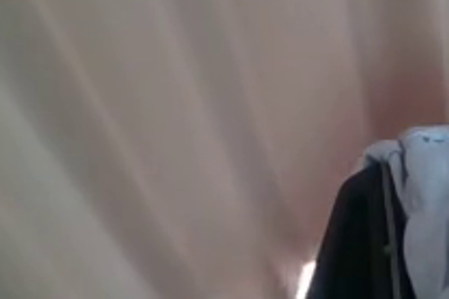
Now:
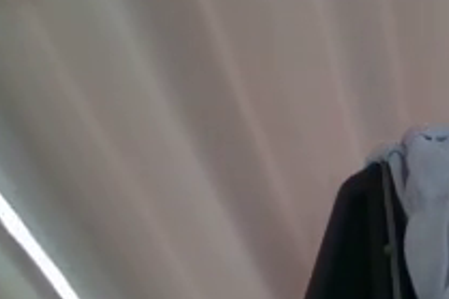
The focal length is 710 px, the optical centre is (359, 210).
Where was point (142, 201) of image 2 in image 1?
out of view
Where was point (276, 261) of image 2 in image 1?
[147, 252]
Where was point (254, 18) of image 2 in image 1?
[89, 9]
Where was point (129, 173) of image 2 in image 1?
out of view
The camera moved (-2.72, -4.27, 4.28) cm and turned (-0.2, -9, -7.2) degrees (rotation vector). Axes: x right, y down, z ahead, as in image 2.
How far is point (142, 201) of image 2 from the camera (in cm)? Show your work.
Match in image 1: out of view, so can't triangulate
Depth ≈ 83.6 cm
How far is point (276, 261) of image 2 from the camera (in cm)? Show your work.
Match in image 1: (147, 252)
Lens distortion: small
With the camera's turn undone = (147, 252) rotated by (0.2, 9, 7.2) degrees = (260, 229)
Parallax in y = 229 − 261 = -32 px
Pixels from centre = 229 − 210 = 19 px
Depth = (focal length × move down − pixels from centre × move ahead) ÷ parallax = (710 × (-4.27) − 19 × 4.28) ÷ (-32) = (-3031.7 − 81.32) ÷ (-32) = -3113.02 ÷ (-32) = 97.3 cm
